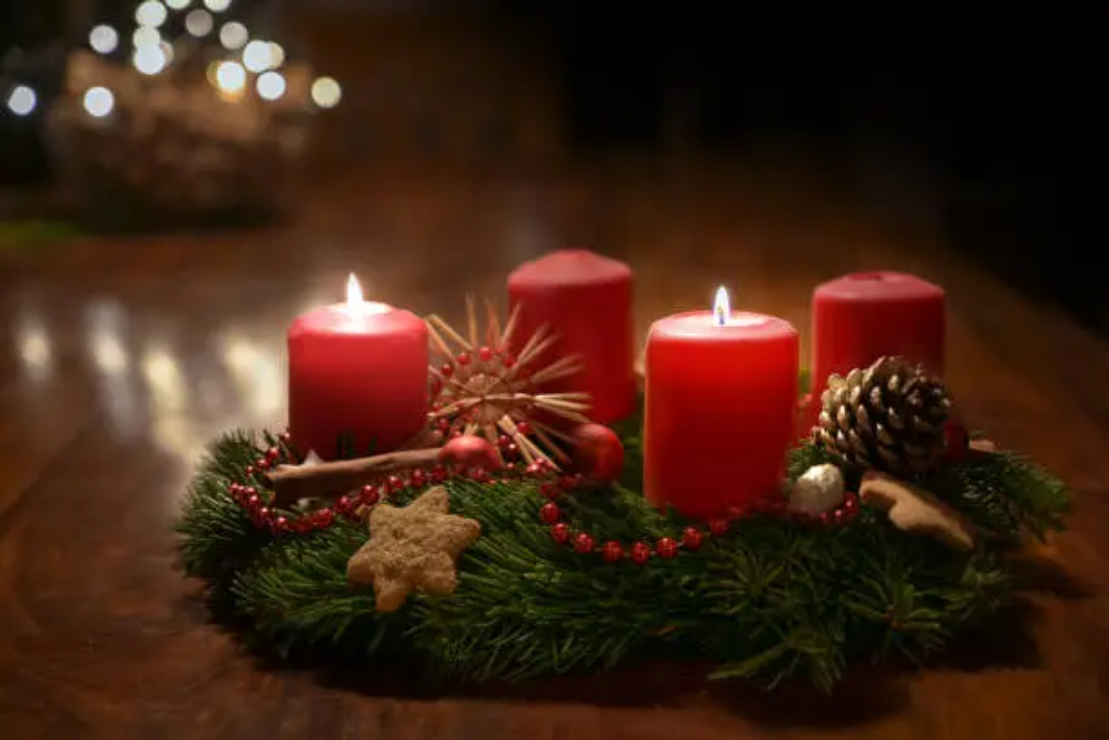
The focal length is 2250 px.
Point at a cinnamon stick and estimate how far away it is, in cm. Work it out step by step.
Location: (343, 476)
Edges: (274, 490), (439, 452)
Apparent size = sqrt((439 - 274)**2 + (490 - 452)**2) = 169 px
Physical size ~ 7.5 cm
Depth = focal length * physical size / apparent size = 2250 * 7.5 / 169 = 99.9 cm
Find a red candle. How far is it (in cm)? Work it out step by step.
Location: (718, 408)
Edges: (700, 517), (725, 292)
Apparent size = sqrt((725 - 700)**2 + (517 - 292)**2) = 226 px
Physical size ~ 9.8 cm
Depth = focal length * physical size / apparent size = 2250 * 9.8 / 226 = 97.6 cm
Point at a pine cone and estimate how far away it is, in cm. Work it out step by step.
Location: (885, 418)
Edges: (819, 419), (946, 418)
Apparent size = sqrt((946 - 819)**2 + (419 - 418)**2) = 127 px
Physical size ~ 5.5 cm
Depth = focal length * physical size / apparent size = 2250 * 5.5 / 127 = 97.4 cm
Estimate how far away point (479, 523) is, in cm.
97.7
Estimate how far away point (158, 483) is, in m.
1.21
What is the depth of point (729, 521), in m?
0.96
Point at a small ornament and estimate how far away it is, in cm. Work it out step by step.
Location: (501, 387)
Edges: (428, 327), (569, 441)
Apparent size = sqrt((569 - 428)**2 + (441 - 327)**2) = 181 px
Physical size ~ 8.8 cm
Depth = focal length * physical size / apparent size = 2250 * 8.8 / 181 = 109.4 cm
